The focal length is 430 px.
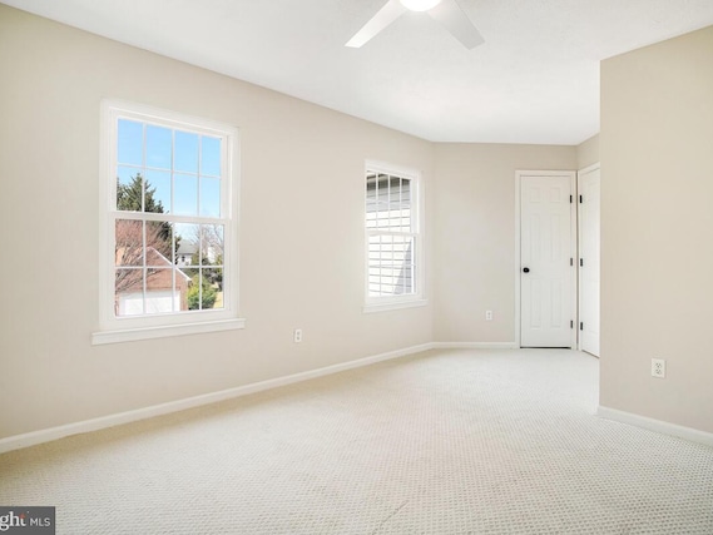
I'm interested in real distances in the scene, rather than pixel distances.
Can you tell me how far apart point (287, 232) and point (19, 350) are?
1.97 m

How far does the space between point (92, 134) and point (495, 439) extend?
3.11m

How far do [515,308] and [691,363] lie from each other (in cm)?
260

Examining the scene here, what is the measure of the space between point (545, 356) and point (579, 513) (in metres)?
3.14

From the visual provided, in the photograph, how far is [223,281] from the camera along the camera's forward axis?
3.42 meters

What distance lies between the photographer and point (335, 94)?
3.67 meters

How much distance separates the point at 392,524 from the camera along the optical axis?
1731 millimetres

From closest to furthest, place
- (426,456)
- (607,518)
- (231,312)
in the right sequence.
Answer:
(607,518) < (426,456) < (231,312)

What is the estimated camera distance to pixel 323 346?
403cm

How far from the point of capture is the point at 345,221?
423 centimetres

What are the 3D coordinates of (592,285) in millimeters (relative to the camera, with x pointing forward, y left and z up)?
(4774, -2672, -199)

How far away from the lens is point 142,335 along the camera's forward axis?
115 inches

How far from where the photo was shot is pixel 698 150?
8.17ft

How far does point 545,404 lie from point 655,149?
1.91 metres

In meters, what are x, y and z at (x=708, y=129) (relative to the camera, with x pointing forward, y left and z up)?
(2.45, -2.07, 0.81)

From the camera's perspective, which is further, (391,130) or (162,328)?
(391,130)

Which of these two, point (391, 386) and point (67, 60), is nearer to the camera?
point (67, 60)

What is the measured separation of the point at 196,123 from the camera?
10.5ft

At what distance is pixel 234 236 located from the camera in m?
3.40

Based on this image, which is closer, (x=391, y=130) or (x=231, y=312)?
(x=231, y=312)

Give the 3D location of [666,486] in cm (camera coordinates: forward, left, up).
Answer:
(199, -147, -104)

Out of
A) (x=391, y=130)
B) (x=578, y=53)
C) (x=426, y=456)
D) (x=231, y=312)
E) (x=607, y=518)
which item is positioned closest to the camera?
(x=607, y=518)

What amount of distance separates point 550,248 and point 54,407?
4974 millimetres
